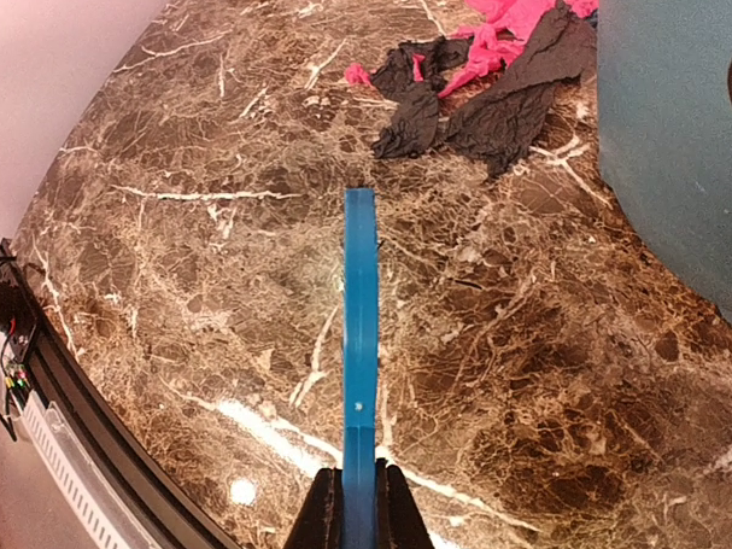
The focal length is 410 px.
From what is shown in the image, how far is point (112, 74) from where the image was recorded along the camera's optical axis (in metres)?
0.557

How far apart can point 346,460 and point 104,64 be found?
767 mm

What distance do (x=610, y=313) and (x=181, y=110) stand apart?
460 mm

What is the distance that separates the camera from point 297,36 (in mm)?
388

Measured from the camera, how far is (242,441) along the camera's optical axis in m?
0.259

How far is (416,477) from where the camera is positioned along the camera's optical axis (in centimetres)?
21.5

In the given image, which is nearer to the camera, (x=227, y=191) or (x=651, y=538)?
(x=651, y=538)

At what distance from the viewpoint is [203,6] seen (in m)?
0.514

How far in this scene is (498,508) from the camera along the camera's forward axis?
19.4cm

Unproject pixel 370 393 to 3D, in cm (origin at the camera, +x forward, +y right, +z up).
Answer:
(9.1, 0.1, -2.7)

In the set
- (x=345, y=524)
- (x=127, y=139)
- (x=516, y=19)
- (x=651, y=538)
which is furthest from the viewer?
(x=127, y=139)

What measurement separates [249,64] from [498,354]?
1.259 feet

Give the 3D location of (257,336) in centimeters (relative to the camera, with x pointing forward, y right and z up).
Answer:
(28.1, -7.6, -4.3)

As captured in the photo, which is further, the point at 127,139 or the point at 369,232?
the point at 127,139

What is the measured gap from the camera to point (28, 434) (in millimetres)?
346

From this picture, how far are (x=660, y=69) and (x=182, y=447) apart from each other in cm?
35.1

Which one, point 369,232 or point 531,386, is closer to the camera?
point 369,232

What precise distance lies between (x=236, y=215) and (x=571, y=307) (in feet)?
0.845

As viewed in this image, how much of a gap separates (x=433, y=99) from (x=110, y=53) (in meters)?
0.630

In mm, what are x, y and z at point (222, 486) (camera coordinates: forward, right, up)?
(252, -100, -149)

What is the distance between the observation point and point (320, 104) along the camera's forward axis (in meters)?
0.336

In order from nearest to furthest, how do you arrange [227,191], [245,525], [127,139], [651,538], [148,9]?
[651,538] < [245,525] < [227,191] < [127,139] < [148,9]

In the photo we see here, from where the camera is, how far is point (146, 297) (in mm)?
336
